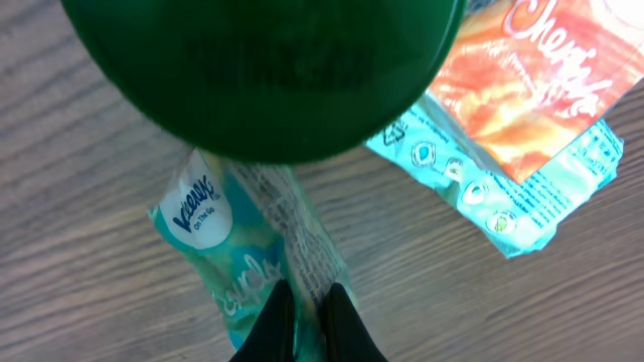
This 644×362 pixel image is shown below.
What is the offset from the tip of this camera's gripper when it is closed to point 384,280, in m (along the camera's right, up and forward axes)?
(0.039, -0.024, 0.096)

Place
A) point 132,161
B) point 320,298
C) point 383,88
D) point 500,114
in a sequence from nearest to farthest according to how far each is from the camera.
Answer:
1. point 383,88
2. point 320,298
3. point 500,114
4. point 132,161

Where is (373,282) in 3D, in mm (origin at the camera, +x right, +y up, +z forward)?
(32, -60, 190)

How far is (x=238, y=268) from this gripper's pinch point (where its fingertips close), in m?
0.025

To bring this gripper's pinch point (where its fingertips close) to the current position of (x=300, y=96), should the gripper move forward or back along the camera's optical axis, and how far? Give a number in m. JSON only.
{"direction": "back", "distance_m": 0.039}

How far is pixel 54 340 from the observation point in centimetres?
17.0

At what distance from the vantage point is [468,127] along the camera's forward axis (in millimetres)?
107

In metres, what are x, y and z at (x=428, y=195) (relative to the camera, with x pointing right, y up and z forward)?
(0.058, -0.008, 0.172)

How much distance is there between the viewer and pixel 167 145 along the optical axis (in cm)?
14.0

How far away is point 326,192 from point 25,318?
0.163m

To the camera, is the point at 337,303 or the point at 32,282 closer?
the point at 337,303

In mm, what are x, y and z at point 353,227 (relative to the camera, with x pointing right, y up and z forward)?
(18, -25, 173)

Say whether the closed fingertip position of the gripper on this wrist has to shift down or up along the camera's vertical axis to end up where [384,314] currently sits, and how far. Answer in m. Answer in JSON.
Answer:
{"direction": "down", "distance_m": 0.049}

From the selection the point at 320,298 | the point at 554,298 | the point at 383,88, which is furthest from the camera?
the point at 554,298

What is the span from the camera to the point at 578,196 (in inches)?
5.47

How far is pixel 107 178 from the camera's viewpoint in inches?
5.56

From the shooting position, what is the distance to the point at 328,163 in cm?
15.6

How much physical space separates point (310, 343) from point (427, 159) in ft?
0.288

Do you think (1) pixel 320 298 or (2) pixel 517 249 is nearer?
(1) pixel 320 298

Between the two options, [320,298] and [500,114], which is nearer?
[320,298]

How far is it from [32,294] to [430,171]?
0.645 ft

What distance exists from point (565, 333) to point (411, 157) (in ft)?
0.716

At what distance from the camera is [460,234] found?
0.613 ft

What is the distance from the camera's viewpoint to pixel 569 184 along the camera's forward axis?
0.454 ft

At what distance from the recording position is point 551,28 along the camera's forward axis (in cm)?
9.9

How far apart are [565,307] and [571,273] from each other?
0.103 feet

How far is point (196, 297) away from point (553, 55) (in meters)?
0.187
